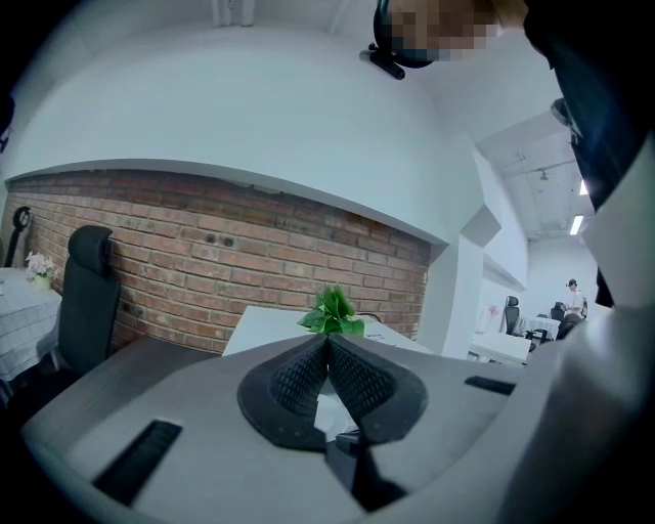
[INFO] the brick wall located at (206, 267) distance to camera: 47.7 cm
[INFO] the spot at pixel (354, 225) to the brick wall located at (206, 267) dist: 63.0 cm
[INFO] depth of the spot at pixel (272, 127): 43.0 cm
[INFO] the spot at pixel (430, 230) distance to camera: 67.6 cm
